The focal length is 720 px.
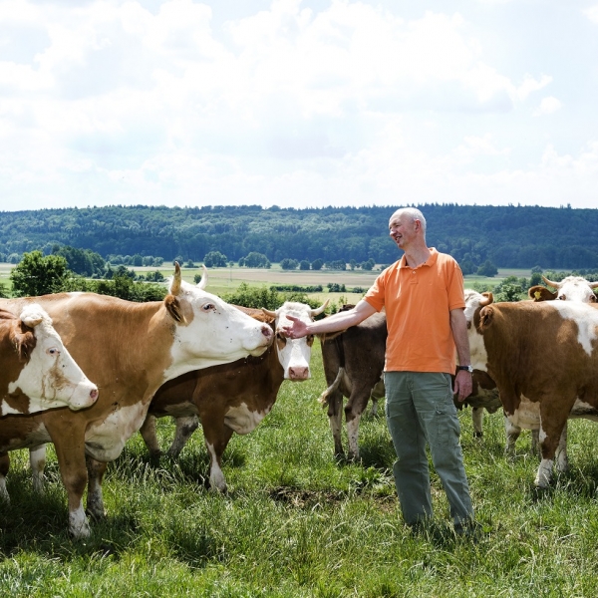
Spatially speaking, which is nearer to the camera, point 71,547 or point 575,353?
point 71,547

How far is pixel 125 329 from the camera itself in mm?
6891

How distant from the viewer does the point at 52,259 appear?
64.9 meters

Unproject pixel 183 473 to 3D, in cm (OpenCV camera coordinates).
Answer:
(-133, 202, 836)

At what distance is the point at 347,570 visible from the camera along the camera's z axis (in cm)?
544

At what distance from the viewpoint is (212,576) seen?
530 centimetres

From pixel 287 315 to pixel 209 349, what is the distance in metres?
1.62

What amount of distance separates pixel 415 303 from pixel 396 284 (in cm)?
32

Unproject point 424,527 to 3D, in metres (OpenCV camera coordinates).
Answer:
(1.07, 1.95, 6.16)

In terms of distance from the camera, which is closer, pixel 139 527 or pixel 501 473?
pixel 139 527

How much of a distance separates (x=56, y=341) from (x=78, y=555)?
5.64 ft

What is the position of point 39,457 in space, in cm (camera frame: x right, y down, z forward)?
(-271, 166, 755)

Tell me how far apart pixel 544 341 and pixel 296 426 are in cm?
440

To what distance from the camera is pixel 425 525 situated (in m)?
6.18

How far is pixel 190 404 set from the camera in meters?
8.51

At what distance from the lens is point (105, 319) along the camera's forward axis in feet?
22.6

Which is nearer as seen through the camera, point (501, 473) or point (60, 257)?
point (501, 473)

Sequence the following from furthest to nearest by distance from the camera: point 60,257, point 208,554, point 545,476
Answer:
1. point 60,257
2. point 545,476
3. point 208,554

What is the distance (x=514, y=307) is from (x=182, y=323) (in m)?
3.72

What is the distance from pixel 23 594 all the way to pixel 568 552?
4.10 metres

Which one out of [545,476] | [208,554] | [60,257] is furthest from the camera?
[60,257]

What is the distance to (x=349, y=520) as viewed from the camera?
254 inches

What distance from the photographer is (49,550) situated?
5.95 meters
